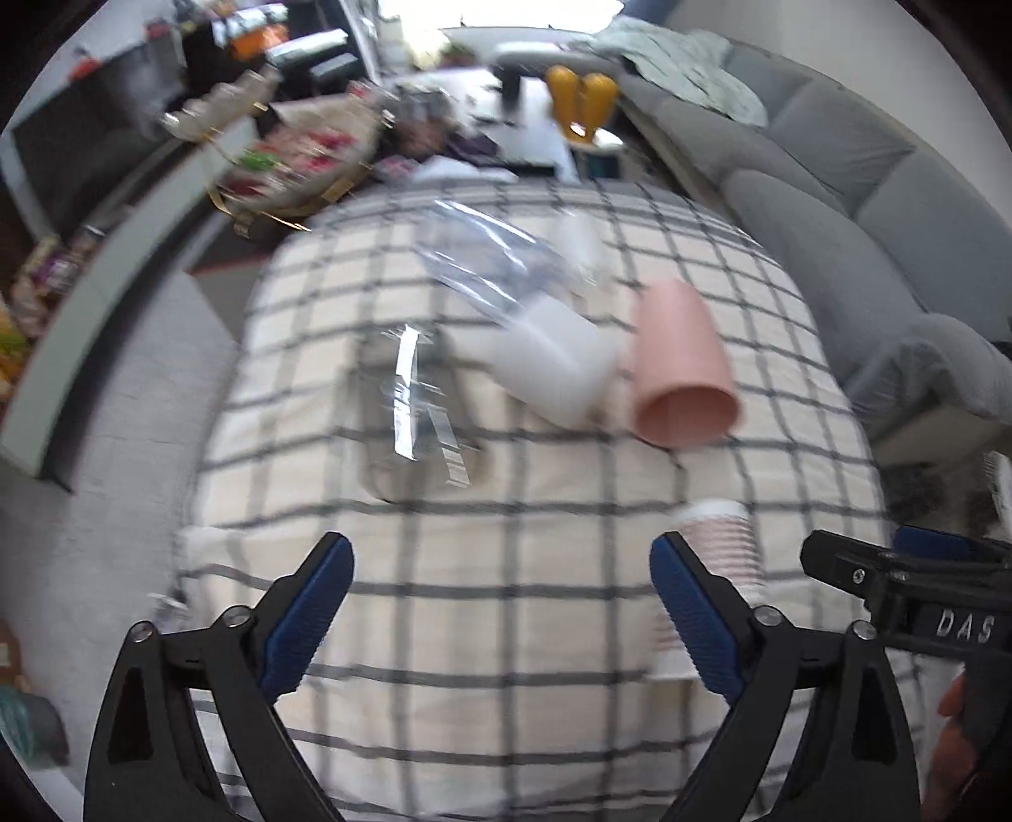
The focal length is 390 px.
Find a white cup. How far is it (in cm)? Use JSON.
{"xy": [553, 361], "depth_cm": 21.2}
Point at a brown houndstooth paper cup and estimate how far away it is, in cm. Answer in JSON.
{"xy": [715, 529], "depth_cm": 17.6}
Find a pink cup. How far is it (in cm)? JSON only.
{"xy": [680, 418], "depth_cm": 24.4}
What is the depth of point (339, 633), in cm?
18.9
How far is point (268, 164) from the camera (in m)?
0.443
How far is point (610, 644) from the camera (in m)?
0.192
